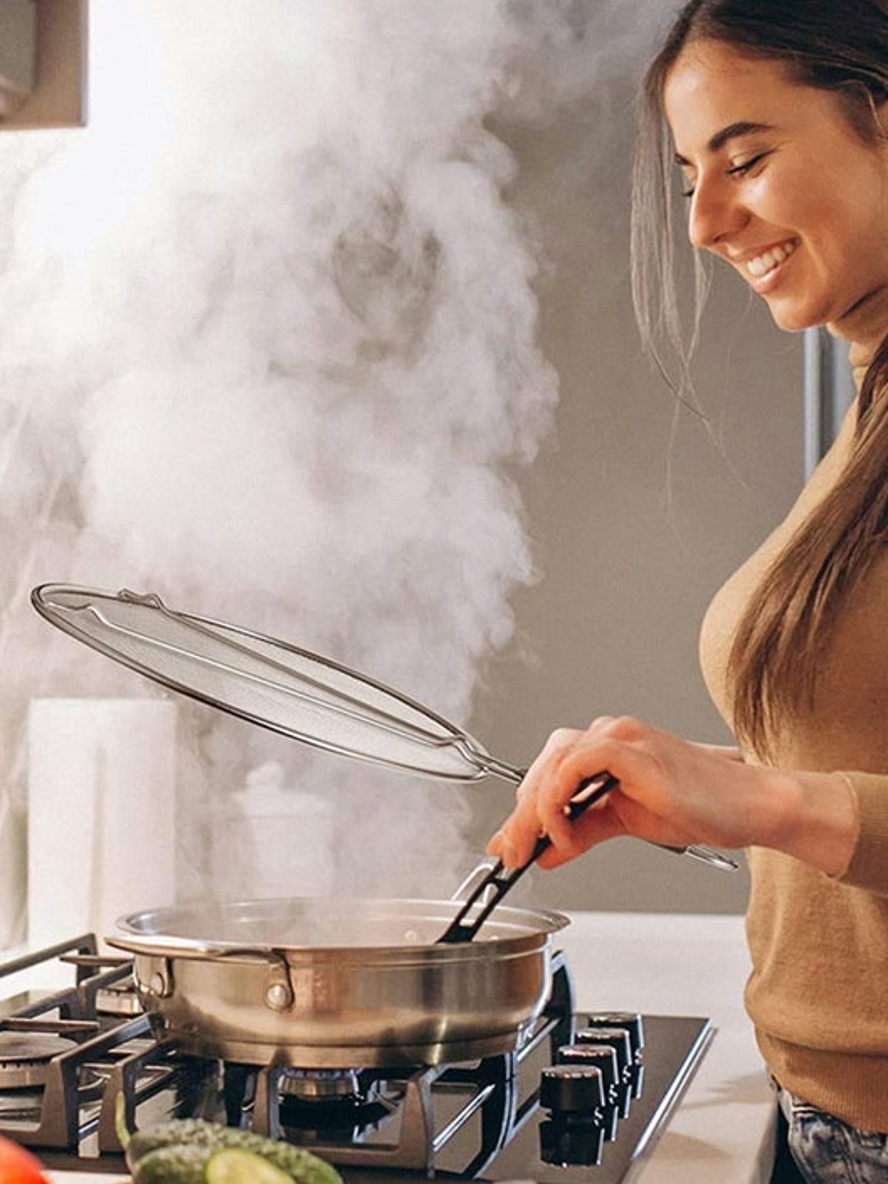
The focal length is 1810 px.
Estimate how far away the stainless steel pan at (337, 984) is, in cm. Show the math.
Opposite edges: (106, 937), (567, 926)
Physical span ≈ 21.1 cm
Apparent span = √((567 − 106)² + (937 − 926)²) = 461 px
Distance from the camera = focal length × physical span / apparent span = 1810 × 21.1 / 461 = 82.8 cm
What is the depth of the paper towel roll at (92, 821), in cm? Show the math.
Opposite edges: (98, 699), (98, 937)
Physical span ≈ 17.7 cm
Apparent span = 937 − 699 = 238 px
Distance from the camera = focal length × physical span / apparent span = 1810 × 17.7 / 238 = 134.6 cm
